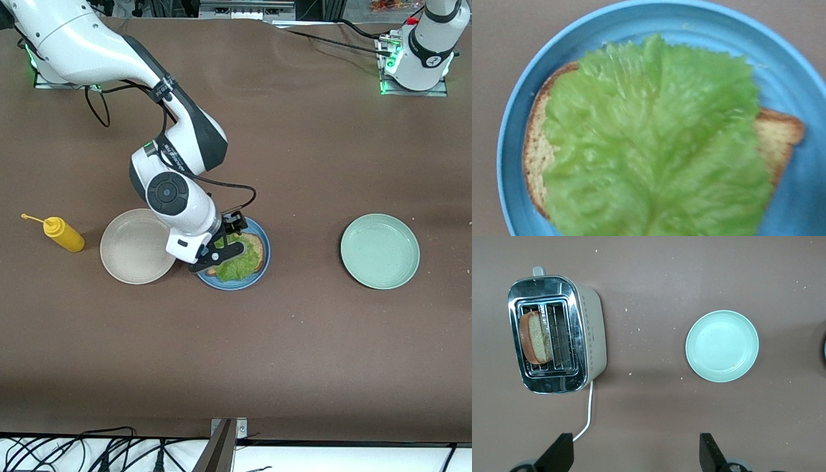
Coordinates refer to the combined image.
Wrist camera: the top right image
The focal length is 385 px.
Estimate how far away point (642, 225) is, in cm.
19.3
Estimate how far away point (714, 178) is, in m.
0.182
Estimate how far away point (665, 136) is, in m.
0.181
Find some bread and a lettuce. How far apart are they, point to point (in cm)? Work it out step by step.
Bread: pixel (778, 144), depth ≈ 18.7 cm
Lettuce: pixel (652, 168), depth ≈ 18.6 cm
Difference in the image plane ≈ 6.2 cm
Depth difference = 18.7 - 18.6 = 0.1 cm
Straight-line distance = √(difference in the image plane² + depth difference²) = √(6.2² + 0.1²) = 6.2 cm
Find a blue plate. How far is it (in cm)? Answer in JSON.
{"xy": [811, 198], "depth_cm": 19.7}
